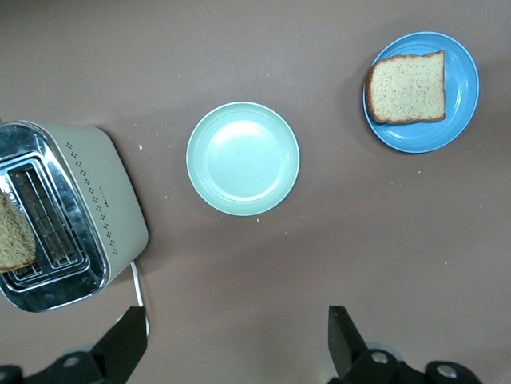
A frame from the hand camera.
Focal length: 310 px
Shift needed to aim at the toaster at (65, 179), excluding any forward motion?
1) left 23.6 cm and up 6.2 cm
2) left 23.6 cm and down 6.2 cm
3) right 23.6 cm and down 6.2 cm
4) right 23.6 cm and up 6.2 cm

1)

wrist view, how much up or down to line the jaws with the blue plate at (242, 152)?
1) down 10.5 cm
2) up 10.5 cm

2)

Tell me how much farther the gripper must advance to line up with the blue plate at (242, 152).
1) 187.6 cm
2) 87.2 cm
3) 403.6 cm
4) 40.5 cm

4)

